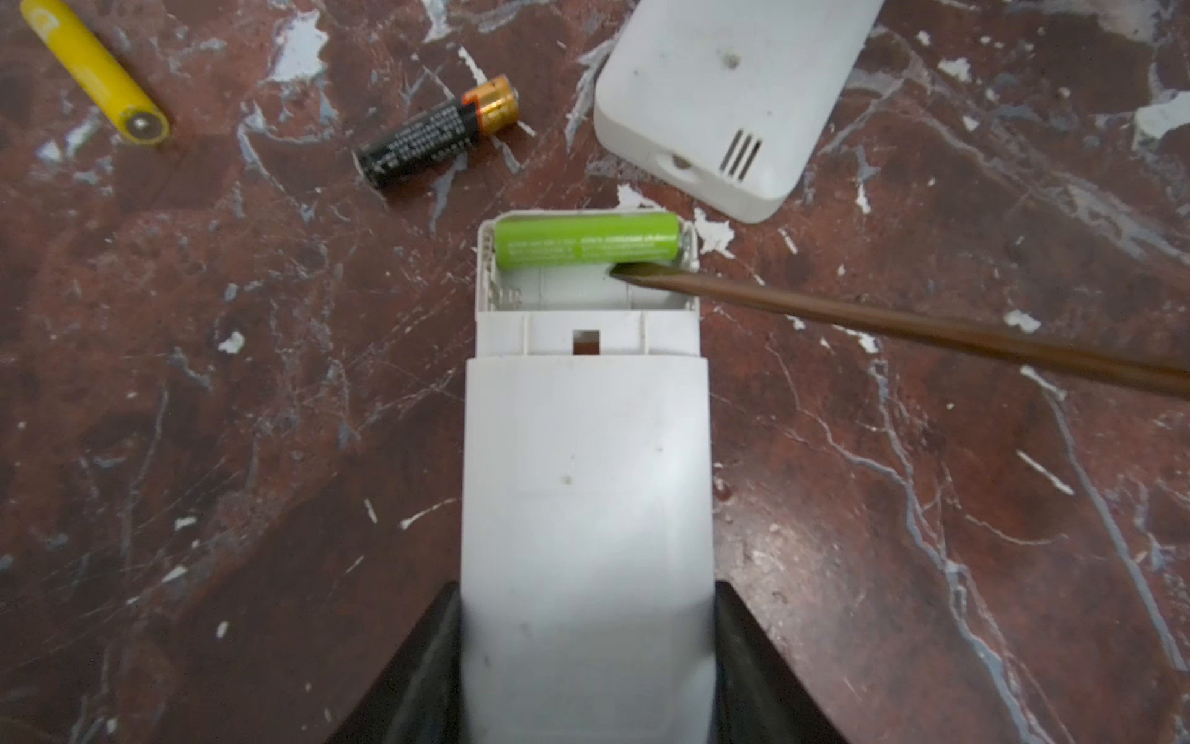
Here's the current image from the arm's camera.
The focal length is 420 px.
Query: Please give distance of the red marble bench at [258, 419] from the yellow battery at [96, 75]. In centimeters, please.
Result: about 9.2 cm
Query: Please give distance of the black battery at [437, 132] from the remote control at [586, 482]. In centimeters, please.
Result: about 8.7 cm
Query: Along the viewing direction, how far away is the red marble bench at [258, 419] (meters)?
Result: about 0.105 m
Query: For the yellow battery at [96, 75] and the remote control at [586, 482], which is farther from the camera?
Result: the yellow battery
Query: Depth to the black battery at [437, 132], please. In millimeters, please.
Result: about 103 mm
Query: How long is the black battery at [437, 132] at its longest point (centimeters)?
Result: about 4.3 cm
